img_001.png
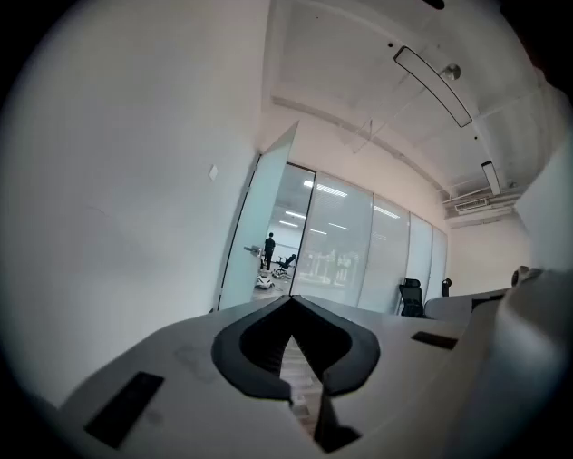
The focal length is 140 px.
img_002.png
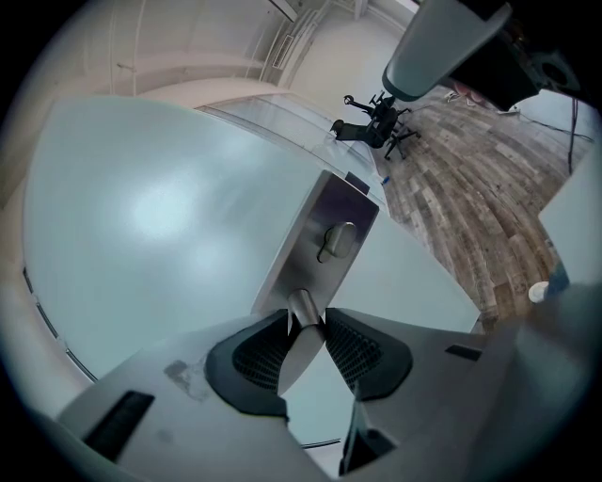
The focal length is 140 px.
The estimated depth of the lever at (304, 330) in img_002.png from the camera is 10 cm.
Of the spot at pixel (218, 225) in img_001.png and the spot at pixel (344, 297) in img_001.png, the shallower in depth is the spot at pixel (218, 225) in img_001.png.
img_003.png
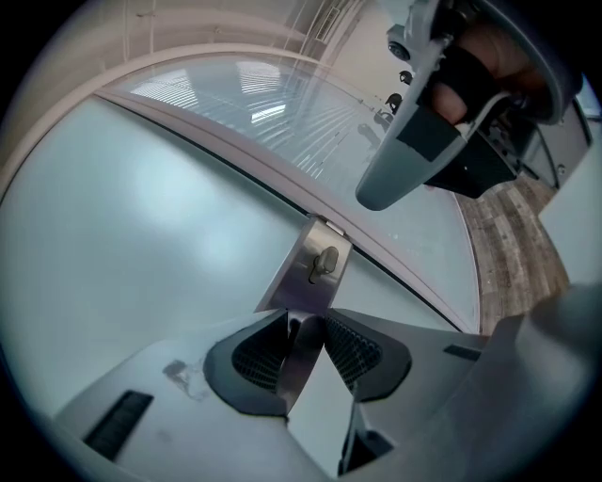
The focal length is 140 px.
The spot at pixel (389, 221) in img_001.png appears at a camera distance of 215 cm.
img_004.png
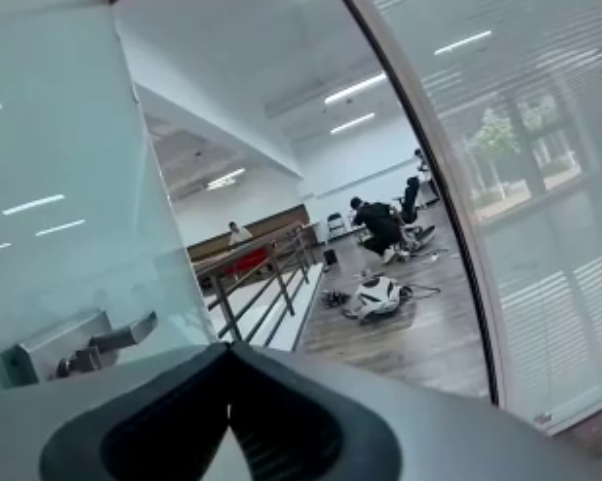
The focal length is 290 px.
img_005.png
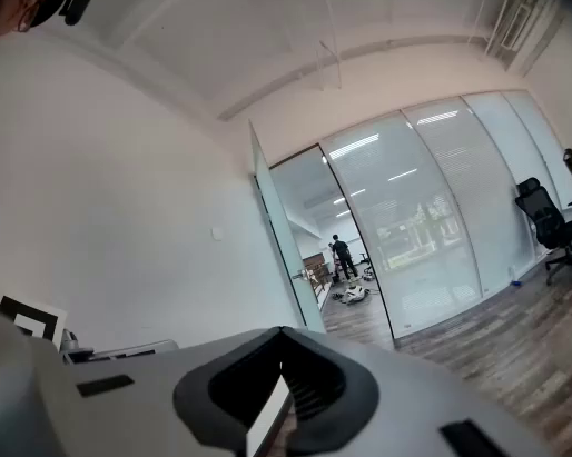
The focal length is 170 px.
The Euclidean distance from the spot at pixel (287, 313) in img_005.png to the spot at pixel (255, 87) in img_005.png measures 278 cm.
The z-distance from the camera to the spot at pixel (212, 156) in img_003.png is 21 cm.
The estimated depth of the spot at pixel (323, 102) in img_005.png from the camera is 191 cm.
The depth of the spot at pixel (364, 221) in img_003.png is 25 cm.
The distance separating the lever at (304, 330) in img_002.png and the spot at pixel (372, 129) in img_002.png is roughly 229 cm.
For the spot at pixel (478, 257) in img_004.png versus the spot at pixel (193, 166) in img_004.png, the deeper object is the spot at pixel (193, 166) in img_004.png.
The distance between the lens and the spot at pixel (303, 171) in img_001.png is 197 cm.
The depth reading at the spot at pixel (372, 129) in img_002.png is 152 cm.
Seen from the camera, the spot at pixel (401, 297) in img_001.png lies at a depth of 207 cm.
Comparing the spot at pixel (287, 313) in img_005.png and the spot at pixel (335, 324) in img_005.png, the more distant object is the spot at pixel (335, 324) in img_005.png.
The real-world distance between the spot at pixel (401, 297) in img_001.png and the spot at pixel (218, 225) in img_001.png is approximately 333 cm.
